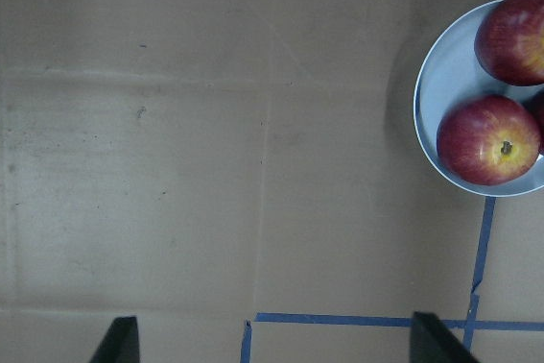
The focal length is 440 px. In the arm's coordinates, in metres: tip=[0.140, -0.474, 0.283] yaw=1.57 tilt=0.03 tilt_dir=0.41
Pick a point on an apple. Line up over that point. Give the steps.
Apple: pixel (489, 139)
Where the gripper would land: (249, 190)
Error right in the image ≈ 0.197 m
Error up in the image ≈ 0.050 m
Image right, in the arm's axes = (cos(yaw), sin(yaw)) = (cos(1.57), sin(1.57)) = (0.001, 1.000)
Image up, in the arm's axes = (-sin(yaw), cos(yaw)) = (-1.000, 0.001)
Move = error right × image right + error up × image up = 0.197 × (0.001, 1.000) + 0.050 × (-1.000, 0.001) = (-0.050, 0.197) m
Goal = tip + move = (0.140, -0.474) + (-0.050, 0.197) = (0.090, -0.277) m
Length of the move = √((-0.050)² + 0.197²) = 0.203 m
Lined up before the move (within 0.02 m)? 0.203 ≥ 0.02, so no
